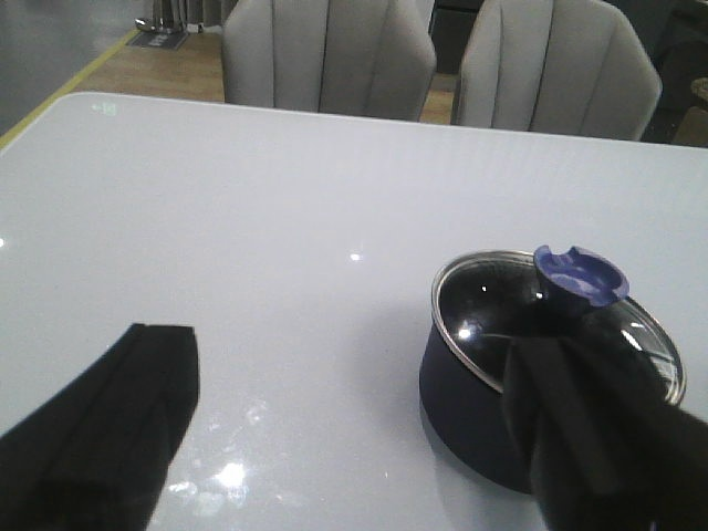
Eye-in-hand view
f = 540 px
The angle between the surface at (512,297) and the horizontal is 20°.
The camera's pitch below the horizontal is 37°.
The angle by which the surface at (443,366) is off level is 85°.
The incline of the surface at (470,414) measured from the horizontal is 85°.
